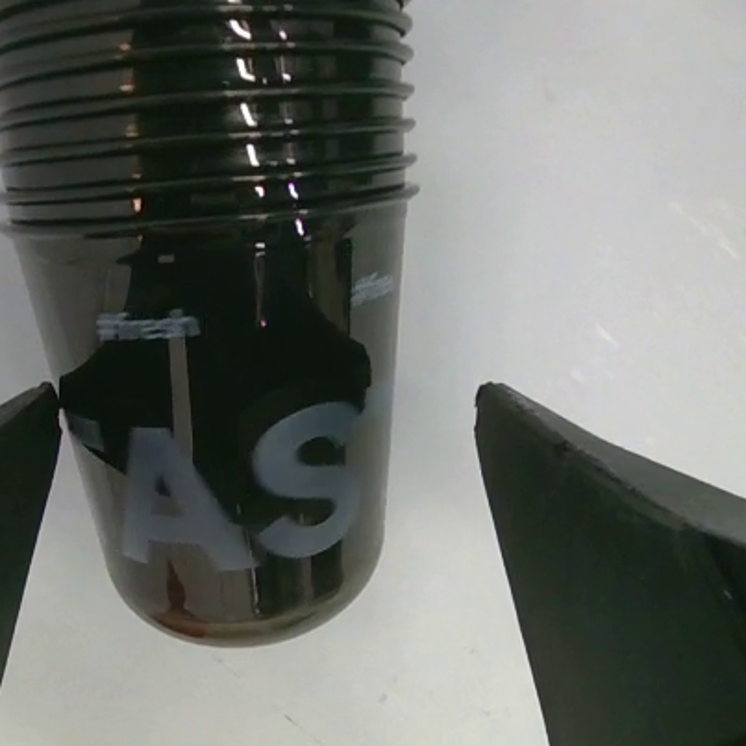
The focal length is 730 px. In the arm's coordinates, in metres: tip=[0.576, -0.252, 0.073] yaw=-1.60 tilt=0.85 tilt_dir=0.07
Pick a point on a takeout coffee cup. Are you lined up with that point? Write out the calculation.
Takeout coffee cup: at (228, 221)
Spot straight below the gripper: (264, 404)
Error right in the image: about -0.001 m
Error up in the image: about 0.034 m
Image right, in the arm's axes = (cos(yaw), sin(yaw)) = (cos(-1.60), sin(-1.60)) = (-0.029, -1.000)
Image up, in the arm's axes = (-sin(yaw), cos(yaw)) = (1.000, -0.029)
Move = error right * image right + error up * image up = -0.001 * (-0.029, -1.000) + 0.034 * (1.000, -0.029) = (0.034, 0.000) m
Goal = tip + move = (0.576, -0.252) + (0.034, 0.000) = (0.610, -0.252) m
Length of the move = sqrt(0.034^2 + 0.000^2) = 0.034 m
Lined up (within 0.02 m)? 0.034 >= 0.02, so no
